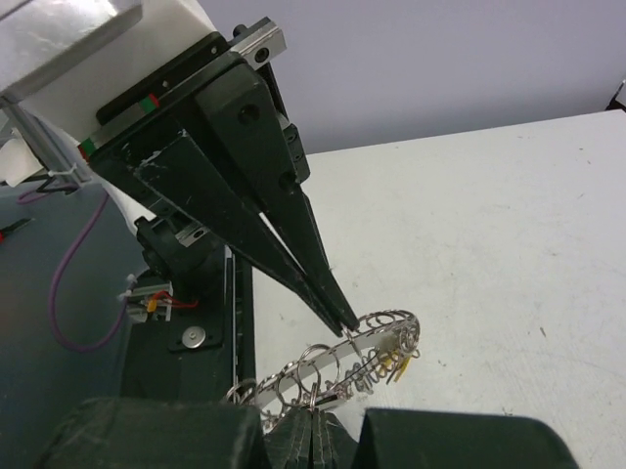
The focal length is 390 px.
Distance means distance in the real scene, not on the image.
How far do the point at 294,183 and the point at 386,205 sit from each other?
0.46m

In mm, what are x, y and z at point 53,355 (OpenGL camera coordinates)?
(-328, -155, -485)

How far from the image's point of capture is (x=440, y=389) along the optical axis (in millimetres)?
412

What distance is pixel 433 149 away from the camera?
66.1 centimetres

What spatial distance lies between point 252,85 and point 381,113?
63.1 cm

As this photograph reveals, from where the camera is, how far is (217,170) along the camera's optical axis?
5.06 inches

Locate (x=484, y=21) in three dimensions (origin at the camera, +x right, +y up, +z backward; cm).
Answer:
(27.1, 33.0, -59.4)

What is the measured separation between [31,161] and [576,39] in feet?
3.28

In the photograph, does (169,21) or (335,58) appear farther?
(335,58)

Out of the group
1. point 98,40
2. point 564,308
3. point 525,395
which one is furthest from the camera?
point 564,308

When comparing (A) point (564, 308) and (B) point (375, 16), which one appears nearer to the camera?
(A) point (564, 308)

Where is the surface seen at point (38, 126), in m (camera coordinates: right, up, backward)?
(-0.428, 0.168, -0.598)

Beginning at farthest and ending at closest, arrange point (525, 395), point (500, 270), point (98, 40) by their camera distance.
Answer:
point (500, 270) > point (525, 395) > point (98, 40)

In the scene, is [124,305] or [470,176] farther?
[470,176]

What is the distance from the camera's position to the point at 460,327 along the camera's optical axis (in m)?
0.45

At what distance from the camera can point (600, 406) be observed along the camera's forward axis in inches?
15.16

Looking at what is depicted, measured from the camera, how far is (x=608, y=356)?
16.32 inches

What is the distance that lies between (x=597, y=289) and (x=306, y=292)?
465mm

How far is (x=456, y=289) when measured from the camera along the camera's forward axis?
486mm

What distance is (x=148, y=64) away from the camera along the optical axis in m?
0.11

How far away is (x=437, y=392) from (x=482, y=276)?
167mm

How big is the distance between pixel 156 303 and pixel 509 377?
428mm

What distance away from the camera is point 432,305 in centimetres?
47.5
